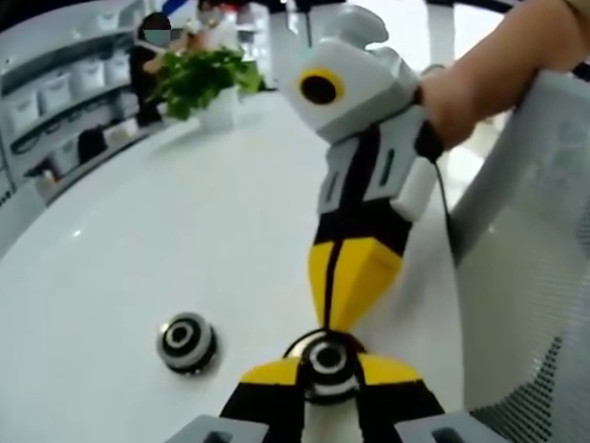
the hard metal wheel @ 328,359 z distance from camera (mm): 117
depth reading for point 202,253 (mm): 243
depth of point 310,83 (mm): 137
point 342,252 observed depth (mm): 126
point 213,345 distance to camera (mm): 145
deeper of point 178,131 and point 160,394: point 178,131
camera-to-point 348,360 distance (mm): 113
